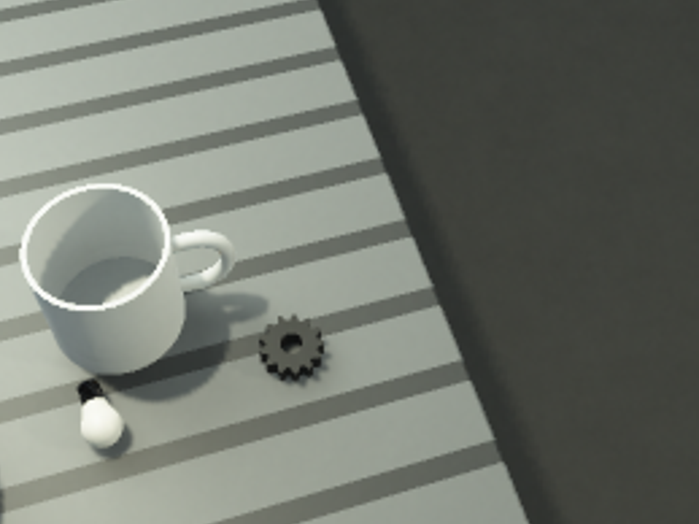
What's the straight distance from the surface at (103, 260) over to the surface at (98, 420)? 5 inches.
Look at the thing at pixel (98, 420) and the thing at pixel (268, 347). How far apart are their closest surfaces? 4 inches.
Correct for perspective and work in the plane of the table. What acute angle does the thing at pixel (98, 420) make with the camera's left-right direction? 66°.
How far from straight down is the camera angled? 30°.
